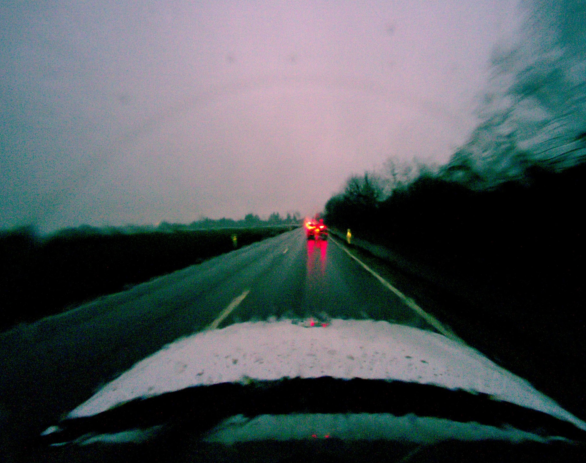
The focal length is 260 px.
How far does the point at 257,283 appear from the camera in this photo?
6.80 m

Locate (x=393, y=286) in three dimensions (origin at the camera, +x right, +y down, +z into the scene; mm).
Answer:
(2386, 1287, 5988)

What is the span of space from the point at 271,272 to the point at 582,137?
10.4 metres

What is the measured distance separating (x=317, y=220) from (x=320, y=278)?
57.7 ft

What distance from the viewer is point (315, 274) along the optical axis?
24.9 ft

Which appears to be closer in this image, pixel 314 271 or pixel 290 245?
pixel 314 271

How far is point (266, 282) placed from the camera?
6.92m

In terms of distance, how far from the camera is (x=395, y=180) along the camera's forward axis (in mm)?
32172

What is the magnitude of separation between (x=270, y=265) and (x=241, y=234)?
10.6 metres

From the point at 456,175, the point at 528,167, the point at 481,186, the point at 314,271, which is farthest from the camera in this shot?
the point at 456,175

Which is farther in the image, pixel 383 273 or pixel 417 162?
pixel 417 162

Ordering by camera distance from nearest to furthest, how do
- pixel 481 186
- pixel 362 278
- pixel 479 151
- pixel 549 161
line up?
pixel 362 278
pixel 549 161
pixel 479 151
pixel 481 186

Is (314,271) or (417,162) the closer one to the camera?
(314,271)

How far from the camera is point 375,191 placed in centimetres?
3794

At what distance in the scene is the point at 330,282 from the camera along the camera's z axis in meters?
6.66

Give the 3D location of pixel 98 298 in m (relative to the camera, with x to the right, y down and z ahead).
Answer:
(-4.57, 1.56, 6.44)

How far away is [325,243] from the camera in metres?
24.5

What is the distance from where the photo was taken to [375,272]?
7564mm

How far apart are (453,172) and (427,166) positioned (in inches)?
338

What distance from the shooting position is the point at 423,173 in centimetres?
2285

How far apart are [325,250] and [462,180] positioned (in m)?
13.9

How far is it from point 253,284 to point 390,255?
27.9ft

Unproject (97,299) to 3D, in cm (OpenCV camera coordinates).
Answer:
(-451, 157, 632)
